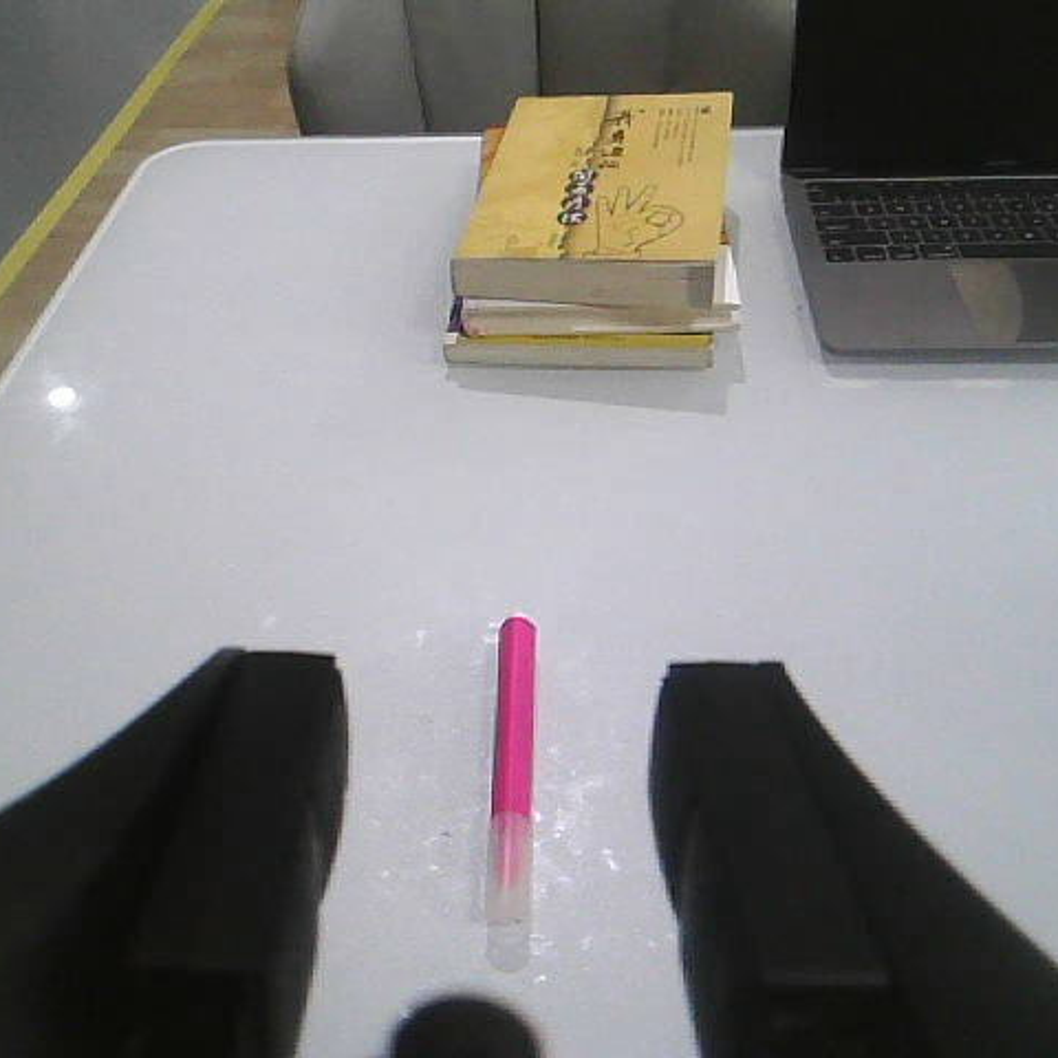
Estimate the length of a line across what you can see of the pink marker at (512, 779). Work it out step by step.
Physical span ≈ 12.6 cm
Edges: (507, 925), (518, 616)
Span in pixels = √((518 - 507)² + (925 - 616)²) = 309 px
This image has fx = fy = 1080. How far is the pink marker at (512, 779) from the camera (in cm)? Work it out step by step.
Depth = focal length × physical span / span in pixels = 1080 × 12.6 / 309 = 44.0 cm
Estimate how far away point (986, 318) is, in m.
0.620
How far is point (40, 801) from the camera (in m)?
0.080
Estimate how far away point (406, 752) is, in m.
0.436
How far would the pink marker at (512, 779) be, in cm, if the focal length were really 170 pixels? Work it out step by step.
Depth = focal length × physical span / span in pixels = 170 × 12.6 / 309 = 6.9 cm
